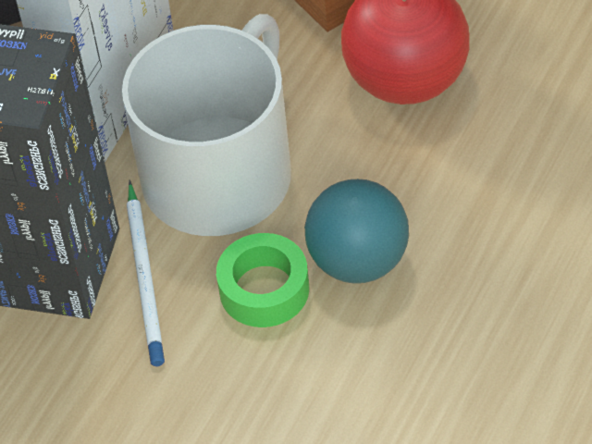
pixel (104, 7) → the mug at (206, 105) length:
9.8 centimetres.
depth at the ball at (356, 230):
103.1 centimetres.
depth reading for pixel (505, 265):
107.4 centimetres.
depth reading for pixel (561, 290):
106.1 centimetres.
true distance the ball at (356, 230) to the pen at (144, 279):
12.6 centimetres.
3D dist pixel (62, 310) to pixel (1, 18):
22.4 centimetres.
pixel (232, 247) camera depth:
106.9 centimetres.
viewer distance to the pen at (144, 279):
107.4 centimetres.
